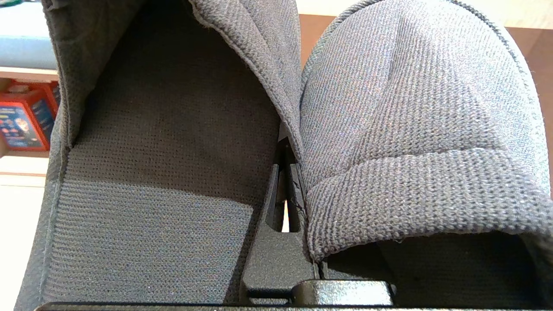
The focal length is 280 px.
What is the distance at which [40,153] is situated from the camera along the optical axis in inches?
38.07
